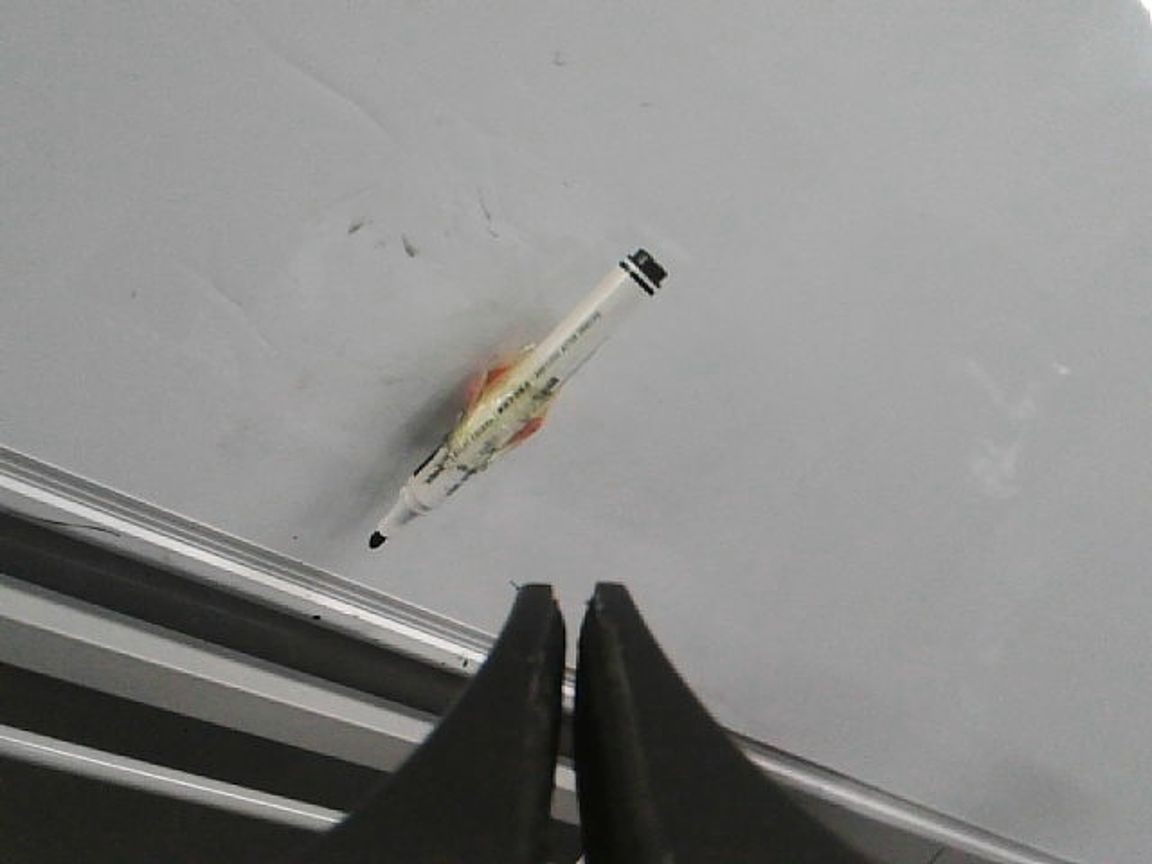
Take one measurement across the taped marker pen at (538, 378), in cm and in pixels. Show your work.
True span ≈ 11.4 cm
Edges: (397, 496), (664, 274)
Apparent span = √((664 - 397)² + (496 - 274)²) = 347 px
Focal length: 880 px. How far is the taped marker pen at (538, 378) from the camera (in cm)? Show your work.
Distance = focal length · true span / apparent span = 880 · 11.4 / 347 = 28.9 cm
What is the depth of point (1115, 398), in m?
0.387
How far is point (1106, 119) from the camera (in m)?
0.325
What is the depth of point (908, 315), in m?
0.338
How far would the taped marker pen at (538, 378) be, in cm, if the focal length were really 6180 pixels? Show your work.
Distance = focal length · true span / apparent span = 6180 · 11.4 / 347 = 203.0 cm
